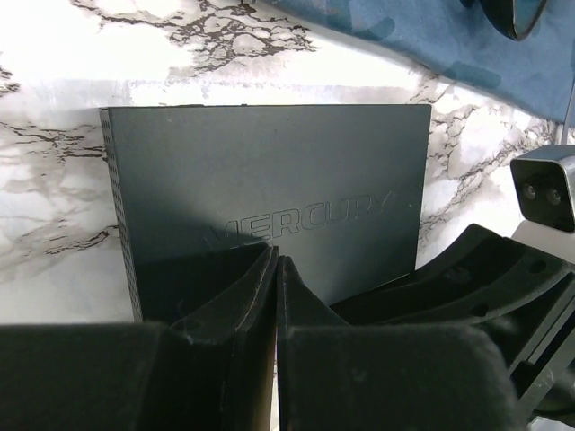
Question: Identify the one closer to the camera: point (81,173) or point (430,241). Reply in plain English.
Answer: Point (81,173) is nearer the lens.

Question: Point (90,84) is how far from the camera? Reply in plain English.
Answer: About 12.2 cm from the camera.

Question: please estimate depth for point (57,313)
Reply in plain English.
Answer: The depth is 13.4 cm.

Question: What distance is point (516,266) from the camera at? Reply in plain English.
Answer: 16.9 cm or so.

